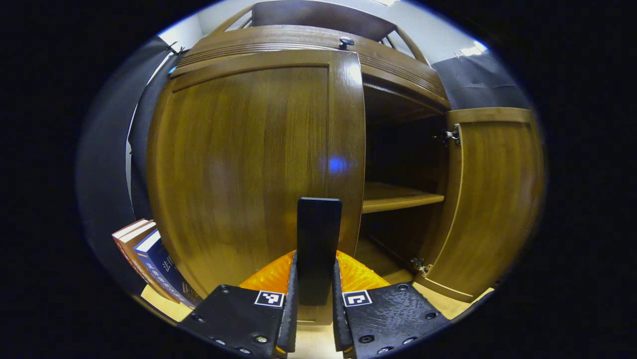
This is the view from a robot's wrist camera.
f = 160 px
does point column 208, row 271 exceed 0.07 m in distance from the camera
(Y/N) Y
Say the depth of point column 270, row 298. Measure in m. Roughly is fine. I'd say 0.06 m.
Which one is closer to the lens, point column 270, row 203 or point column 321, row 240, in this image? It's point column 321, row 240.
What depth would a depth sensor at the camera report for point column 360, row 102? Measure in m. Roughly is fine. 0.13 m or so.
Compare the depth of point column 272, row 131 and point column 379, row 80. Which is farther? The farther one is point column 379, row 80.
